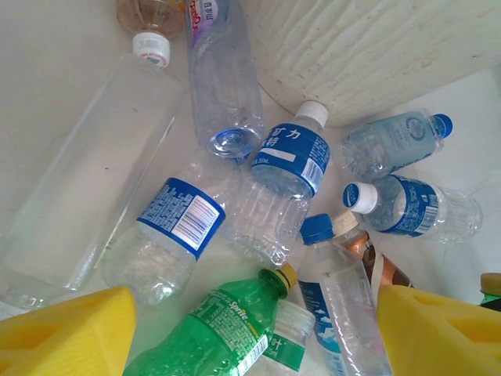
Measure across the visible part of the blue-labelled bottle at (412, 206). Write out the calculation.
Real size ≈ 5.8 cm
Edges: (407, 235), (417, 180)
Apparent size = √((417 − 407)² + (235 − 180)²) = 56 px
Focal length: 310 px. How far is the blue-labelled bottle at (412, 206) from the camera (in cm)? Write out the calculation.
Depth = focal length × real size ÷ apparent size = 310 × 5.8 ÷ 56 = 32.1 cm
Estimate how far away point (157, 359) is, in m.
0.202
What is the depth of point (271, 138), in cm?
27.6
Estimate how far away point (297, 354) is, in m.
0.250
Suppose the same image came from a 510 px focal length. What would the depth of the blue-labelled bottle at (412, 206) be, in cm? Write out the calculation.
Depth = focal length × real size ÷ apparent size = 510 × 5.8 ÷ 56 = 52.8 cm
